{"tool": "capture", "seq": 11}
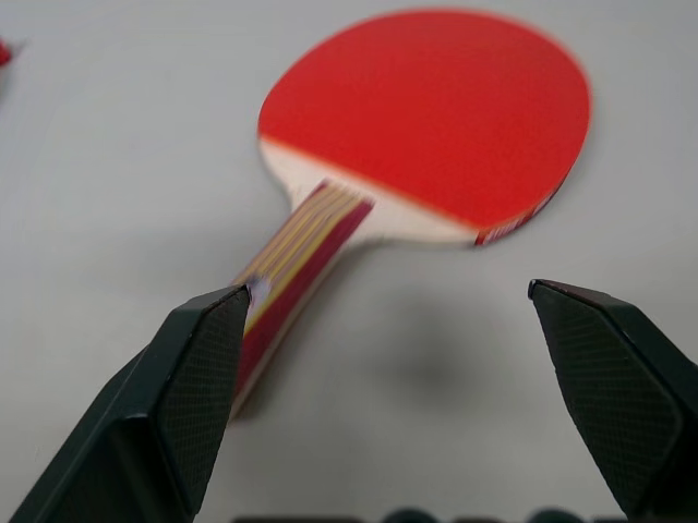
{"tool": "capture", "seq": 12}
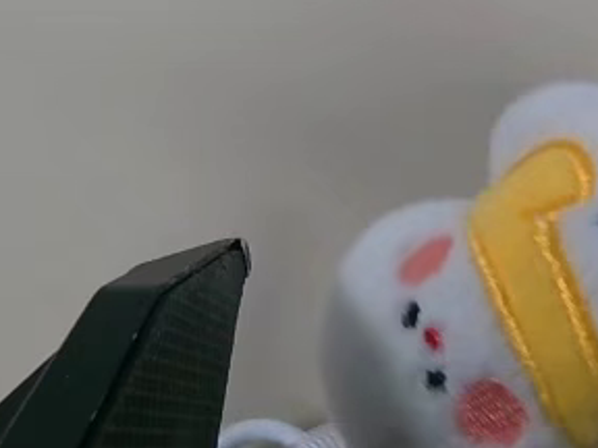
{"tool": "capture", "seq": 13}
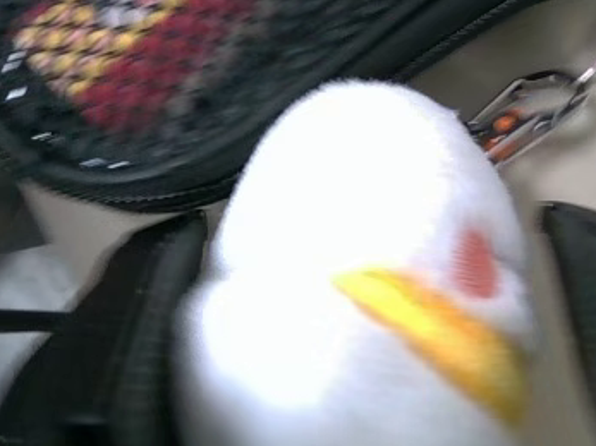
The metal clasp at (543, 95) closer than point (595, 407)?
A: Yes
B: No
B
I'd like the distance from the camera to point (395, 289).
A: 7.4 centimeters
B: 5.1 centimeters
A
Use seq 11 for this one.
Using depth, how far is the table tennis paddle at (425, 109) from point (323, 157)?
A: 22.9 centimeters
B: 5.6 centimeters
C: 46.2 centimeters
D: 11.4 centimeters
B
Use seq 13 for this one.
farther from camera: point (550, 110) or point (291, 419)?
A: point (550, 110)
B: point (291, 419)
A
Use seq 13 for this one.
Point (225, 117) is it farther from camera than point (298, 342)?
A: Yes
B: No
A
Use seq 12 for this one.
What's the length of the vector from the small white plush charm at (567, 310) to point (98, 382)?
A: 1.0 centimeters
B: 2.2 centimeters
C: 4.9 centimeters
C
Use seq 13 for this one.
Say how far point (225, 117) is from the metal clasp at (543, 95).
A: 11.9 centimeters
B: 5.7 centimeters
B
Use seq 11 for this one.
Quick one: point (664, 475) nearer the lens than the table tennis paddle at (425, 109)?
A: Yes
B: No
A
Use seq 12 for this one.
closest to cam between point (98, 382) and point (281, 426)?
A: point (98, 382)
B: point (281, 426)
A
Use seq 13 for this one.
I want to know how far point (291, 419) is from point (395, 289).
1.7 centimeters
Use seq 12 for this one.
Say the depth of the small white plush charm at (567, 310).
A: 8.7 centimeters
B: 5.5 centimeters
A
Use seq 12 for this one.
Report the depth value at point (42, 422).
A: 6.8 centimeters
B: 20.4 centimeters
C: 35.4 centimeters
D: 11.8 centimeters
A
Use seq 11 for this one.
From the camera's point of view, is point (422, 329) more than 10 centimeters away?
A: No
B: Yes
B
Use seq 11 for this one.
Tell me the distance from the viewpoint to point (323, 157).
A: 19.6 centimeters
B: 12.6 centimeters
A
